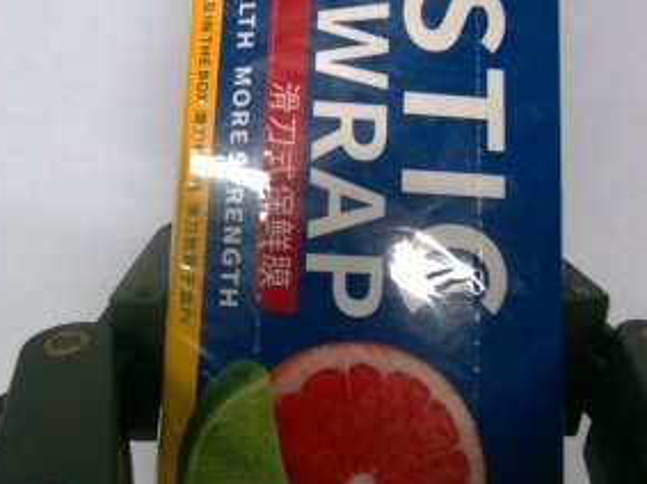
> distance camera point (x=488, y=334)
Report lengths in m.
0.070 metres.
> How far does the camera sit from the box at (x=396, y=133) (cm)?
7.3 centimetres.
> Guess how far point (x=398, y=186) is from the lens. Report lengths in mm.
72 millimetres.
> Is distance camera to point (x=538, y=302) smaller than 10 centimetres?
Yes.
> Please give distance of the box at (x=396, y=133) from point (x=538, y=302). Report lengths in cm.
3.1 centimetres.
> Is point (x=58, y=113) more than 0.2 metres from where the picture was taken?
No.
